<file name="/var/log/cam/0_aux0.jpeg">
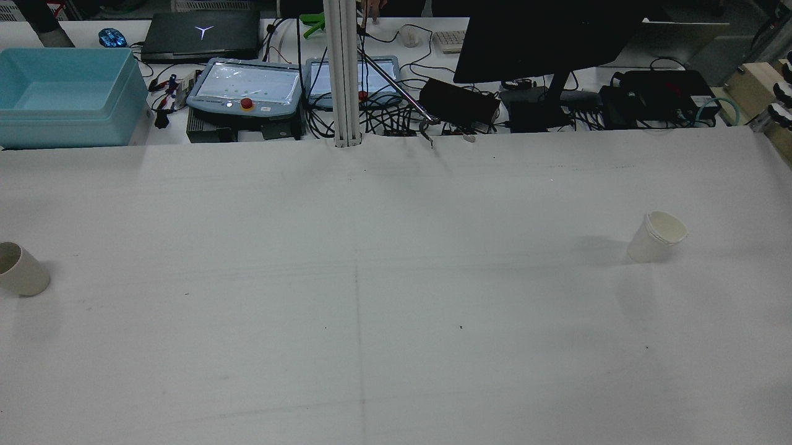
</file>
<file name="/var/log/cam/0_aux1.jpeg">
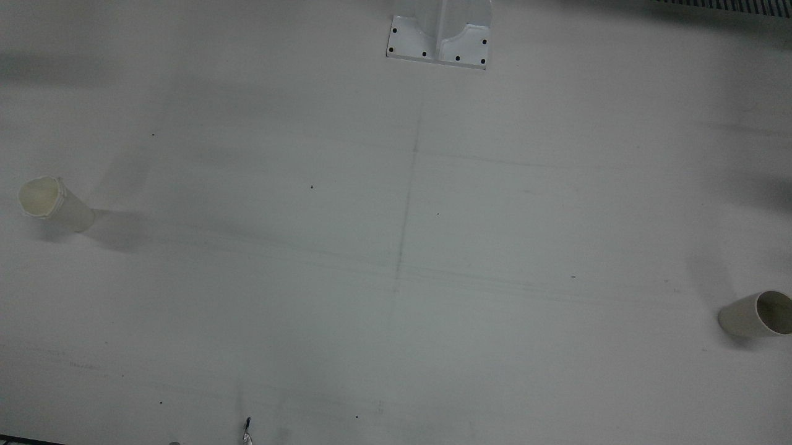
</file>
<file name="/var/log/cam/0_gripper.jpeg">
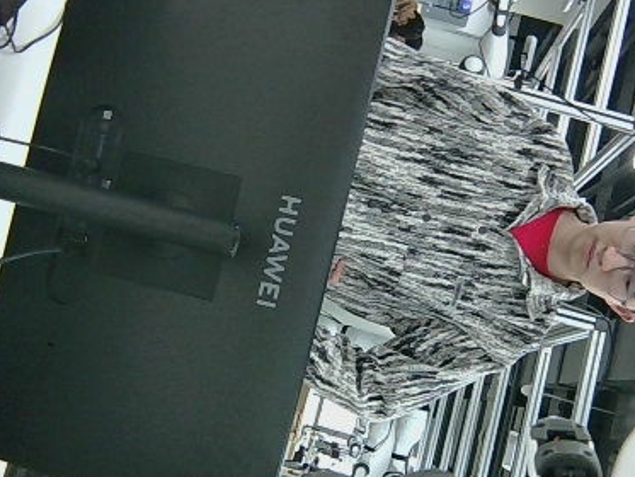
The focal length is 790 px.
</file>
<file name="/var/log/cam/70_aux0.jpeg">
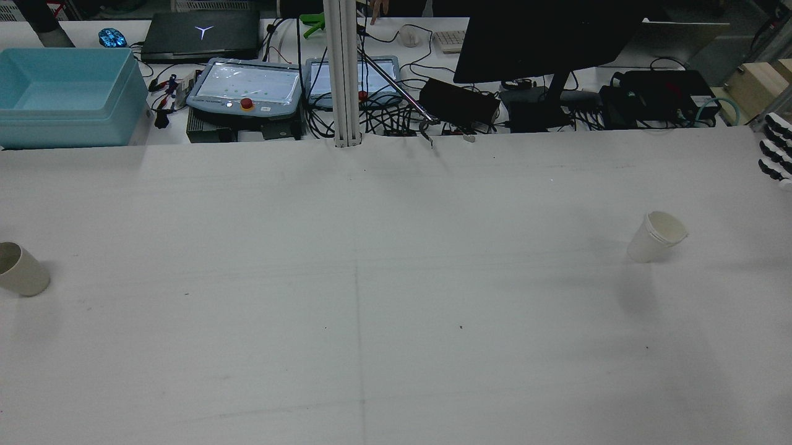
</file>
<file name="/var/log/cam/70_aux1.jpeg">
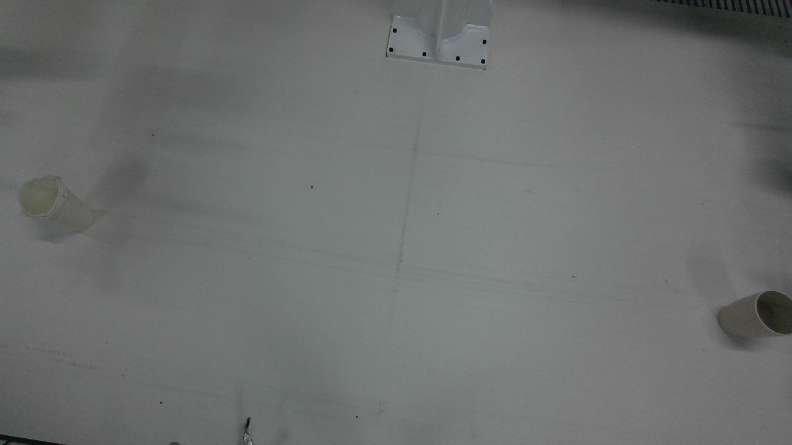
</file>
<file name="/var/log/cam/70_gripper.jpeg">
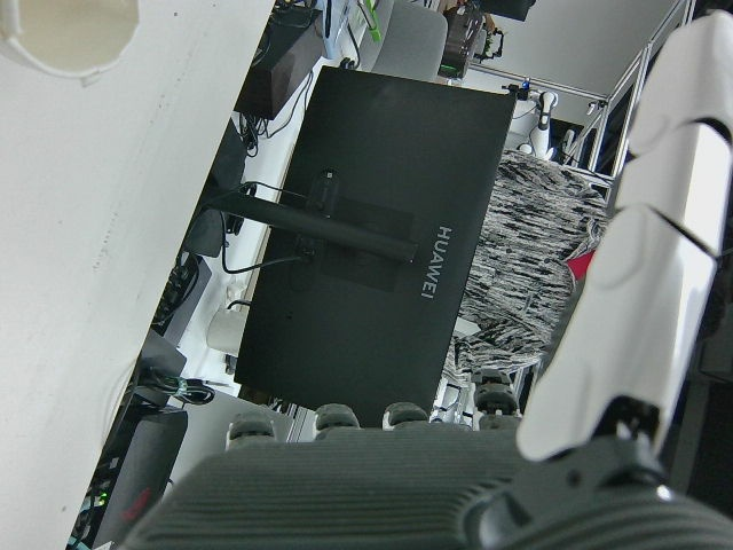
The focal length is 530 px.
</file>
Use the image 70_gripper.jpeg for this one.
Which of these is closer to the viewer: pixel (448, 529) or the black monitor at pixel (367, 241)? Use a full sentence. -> Looking at pixel (448, 529) and the black monitor at pixel (367, 241), what sits nearer the lens is pixel (448, 529).
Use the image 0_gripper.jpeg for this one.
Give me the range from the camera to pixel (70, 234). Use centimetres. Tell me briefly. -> In camera coordinates, pixel (70, 234) has a depth of 78.7 cm.
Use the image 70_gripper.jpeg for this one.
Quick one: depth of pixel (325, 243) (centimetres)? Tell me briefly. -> The camera depth at pixel (325, 243) is 81.5 cm.
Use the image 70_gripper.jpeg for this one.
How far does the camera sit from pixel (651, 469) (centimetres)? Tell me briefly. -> Pixel (651, 469) sits 7.5 cm from the camera.
